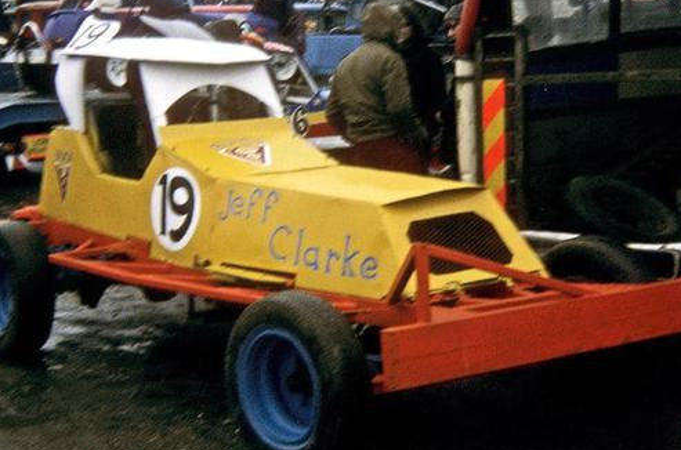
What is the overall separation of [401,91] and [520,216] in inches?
44.2

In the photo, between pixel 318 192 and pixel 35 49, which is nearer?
pixel 318 192

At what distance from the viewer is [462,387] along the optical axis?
6.34m

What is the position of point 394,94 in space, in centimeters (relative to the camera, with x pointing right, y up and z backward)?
(29, 71, -751)

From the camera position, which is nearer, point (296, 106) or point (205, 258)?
point (205, 258)

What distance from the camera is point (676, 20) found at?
26.0 ft

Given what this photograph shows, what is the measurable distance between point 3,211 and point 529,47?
659 centimetres

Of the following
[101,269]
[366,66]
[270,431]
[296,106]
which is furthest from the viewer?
[296,106]

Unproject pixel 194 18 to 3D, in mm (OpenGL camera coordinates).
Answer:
(-1649, 2326, -15491)

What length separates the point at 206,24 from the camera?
15392mm

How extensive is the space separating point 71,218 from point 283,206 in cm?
171

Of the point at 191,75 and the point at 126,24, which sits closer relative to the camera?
the point at 191,75

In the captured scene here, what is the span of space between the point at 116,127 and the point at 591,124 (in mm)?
2515

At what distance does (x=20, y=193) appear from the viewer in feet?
44.0

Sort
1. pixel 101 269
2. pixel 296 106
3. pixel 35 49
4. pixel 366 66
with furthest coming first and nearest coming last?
pixel 35 49 → pixel 296 106 → pixel 366 66 → pixel 101 269

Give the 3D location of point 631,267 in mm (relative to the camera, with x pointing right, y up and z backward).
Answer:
(1212, -175, -5753)

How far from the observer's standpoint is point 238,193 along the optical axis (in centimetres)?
588

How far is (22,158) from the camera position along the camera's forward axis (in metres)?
13.5

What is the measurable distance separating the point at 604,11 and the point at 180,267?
2.88 metres

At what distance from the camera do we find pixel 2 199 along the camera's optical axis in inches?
516

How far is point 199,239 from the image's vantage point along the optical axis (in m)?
6.01

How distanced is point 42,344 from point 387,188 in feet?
7.24

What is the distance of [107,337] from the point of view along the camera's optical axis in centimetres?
754
